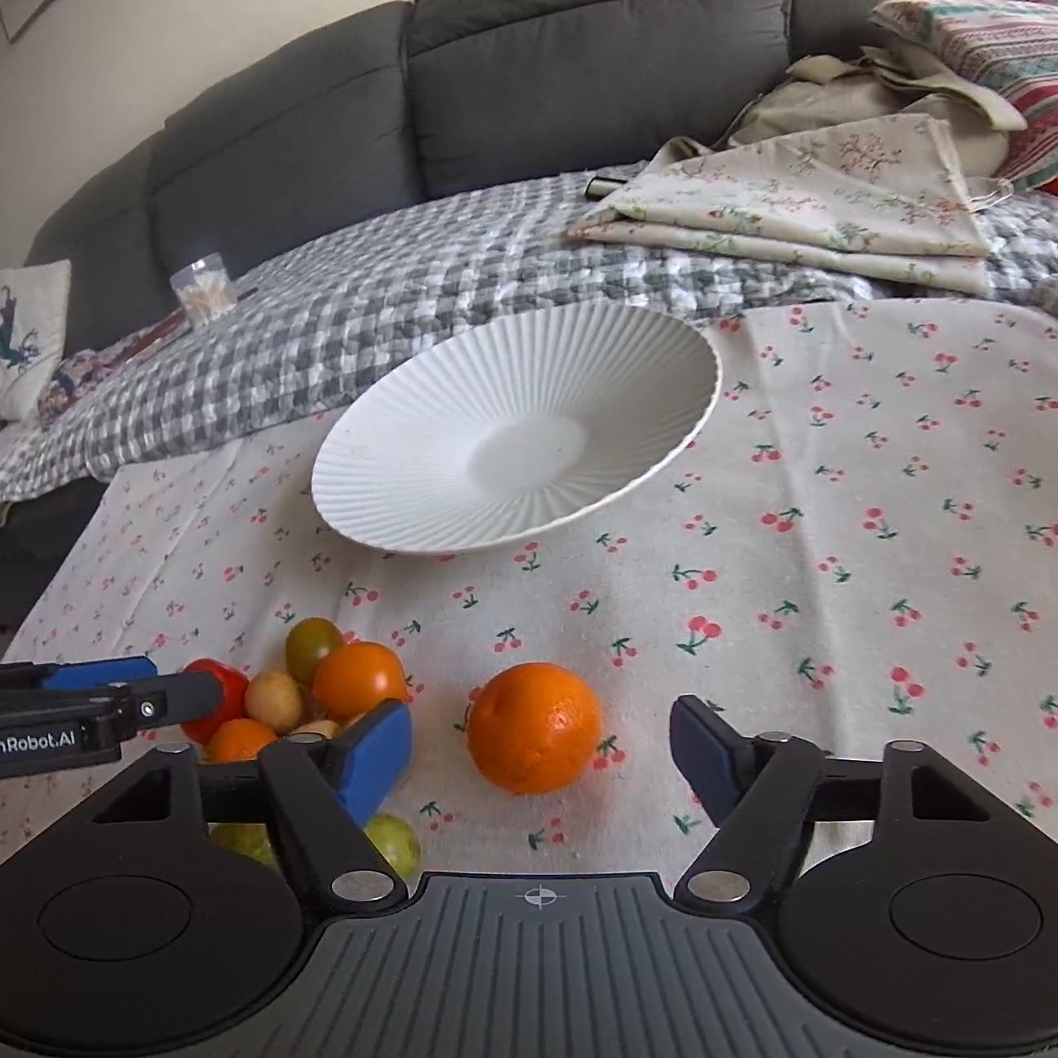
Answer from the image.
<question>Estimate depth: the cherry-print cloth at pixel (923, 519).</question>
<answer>0.22 meters.</answer>
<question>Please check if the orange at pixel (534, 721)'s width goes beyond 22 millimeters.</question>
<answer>Yes.</answer>
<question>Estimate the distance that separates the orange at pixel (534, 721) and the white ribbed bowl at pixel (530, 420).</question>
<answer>0.21 meters.</answer>
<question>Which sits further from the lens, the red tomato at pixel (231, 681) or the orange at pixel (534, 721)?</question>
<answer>The red tomato.</answer>
